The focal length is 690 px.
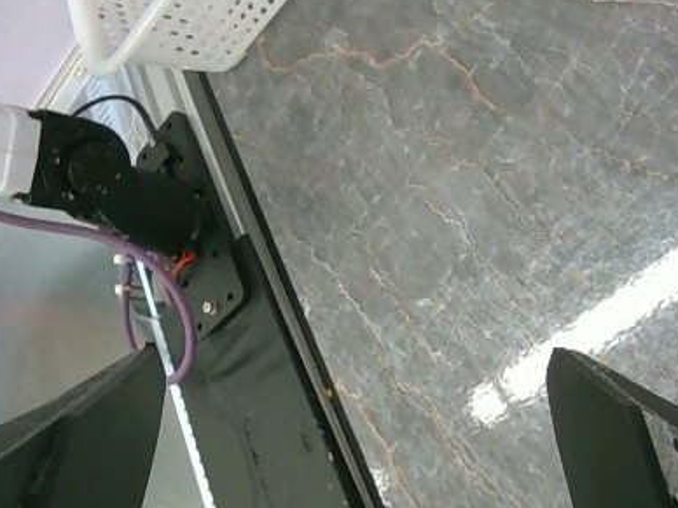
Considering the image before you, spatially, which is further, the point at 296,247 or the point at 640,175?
the point at 296,247

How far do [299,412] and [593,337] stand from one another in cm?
20.4

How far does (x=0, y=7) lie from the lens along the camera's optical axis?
0.70m

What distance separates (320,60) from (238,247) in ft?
0.49

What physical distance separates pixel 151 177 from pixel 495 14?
26.6 cm

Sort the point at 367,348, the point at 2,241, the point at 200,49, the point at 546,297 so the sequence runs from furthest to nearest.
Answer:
the point at 2,241 > the point at 200,49 > the point at 367,348 > the point at 546,297

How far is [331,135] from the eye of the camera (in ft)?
1.56

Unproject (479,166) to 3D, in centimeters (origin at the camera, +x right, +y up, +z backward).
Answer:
(8.1, 5.0, -39.1)

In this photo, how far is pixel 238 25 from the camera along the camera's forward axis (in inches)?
20.29

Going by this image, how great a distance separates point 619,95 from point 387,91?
0.15 metres

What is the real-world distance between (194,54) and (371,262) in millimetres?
215

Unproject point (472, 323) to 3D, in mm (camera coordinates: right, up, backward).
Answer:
(75, -39, -378)

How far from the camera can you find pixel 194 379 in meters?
0.53

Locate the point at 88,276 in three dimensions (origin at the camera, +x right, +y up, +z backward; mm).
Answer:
(-241, -22, -667)

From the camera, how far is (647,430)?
9.7cm

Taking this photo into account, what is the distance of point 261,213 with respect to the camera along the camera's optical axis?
20.38 inches

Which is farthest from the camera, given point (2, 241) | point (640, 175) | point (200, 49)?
point (2, 241)

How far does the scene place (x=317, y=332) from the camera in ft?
1.49

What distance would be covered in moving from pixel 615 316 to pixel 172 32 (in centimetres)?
34.6

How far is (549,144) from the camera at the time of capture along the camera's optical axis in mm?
364

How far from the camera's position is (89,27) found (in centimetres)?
51.7

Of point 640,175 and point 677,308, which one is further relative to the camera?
point 640,175

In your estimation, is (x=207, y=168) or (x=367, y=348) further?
(x=207, y=168)
